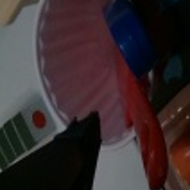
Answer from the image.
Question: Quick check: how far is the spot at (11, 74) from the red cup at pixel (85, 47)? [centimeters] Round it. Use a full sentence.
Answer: The distance separating the spot at (11, 74) and the red cup at pixel (85, 47) is roughly 20 cm.

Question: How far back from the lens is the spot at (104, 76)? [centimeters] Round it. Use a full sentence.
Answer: The estimated depth of the spot at (104, 76) from the camera is 27 cm.

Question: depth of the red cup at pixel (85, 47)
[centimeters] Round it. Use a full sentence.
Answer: Measured from the camera, the red cup at pixel (85, 47) is 27 cm away.

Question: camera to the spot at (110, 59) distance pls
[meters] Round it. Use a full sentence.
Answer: Seen from the camera, the spot at (110, 59) lies at a depth of 0.27 m.

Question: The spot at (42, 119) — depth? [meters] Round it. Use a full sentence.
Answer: The spot at (42, 119) appears at a camera distance of 0.39 m.

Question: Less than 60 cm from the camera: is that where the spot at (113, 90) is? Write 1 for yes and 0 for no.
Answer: 1

